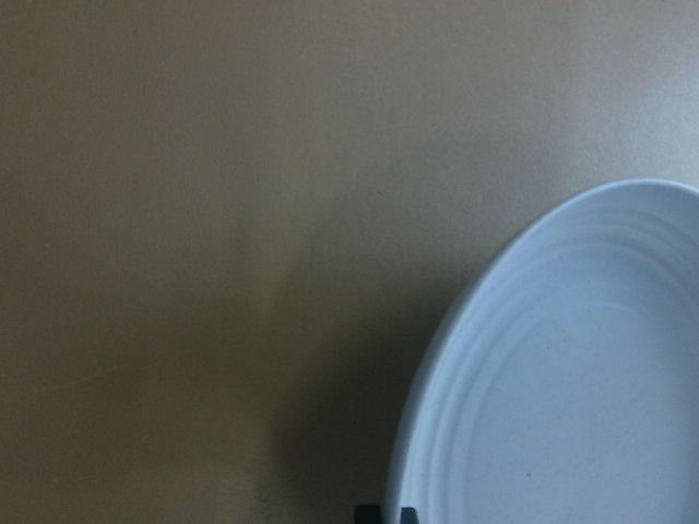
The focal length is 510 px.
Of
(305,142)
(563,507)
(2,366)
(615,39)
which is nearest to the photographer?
(2,366)

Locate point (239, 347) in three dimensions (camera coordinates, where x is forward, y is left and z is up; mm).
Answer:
(172, 37, -28)

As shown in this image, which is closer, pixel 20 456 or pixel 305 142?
pixel 20 456

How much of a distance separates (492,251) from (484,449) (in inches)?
3.13

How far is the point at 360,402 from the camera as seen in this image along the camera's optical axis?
18.9cm

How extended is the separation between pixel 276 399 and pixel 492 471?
0.086 meters

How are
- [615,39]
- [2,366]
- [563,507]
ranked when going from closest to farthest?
[2,366], [563,507], [615,39]

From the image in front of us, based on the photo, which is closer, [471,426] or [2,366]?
[2,366]

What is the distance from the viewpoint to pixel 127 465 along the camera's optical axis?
157 millimetres

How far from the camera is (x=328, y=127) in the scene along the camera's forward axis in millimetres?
187

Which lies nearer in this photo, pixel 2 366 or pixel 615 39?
pixel 2 366

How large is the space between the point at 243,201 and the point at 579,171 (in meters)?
0.158

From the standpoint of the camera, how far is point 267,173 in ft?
0.581

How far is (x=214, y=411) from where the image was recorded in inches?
6.61

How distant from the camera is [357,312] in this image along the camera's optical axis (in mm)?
189

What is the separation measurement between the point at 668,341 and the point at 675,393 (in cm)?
2.5

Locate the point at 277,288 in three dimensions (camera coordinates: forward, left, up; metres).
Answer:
(0.178, 0.025, -0.008)

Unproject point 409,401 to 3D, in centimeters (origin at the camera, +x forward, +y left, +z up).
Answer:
(17.2, -2.0, -4.6)

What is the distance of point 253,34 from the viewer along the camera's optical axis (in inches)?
6.95

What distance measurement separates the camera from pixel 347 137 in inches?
7.48

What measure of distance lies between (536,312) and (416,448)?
0.070 metres

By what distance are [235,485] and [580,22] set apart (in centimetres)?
25.0

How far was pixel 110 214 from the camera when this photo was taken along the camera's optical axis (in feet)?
0.516
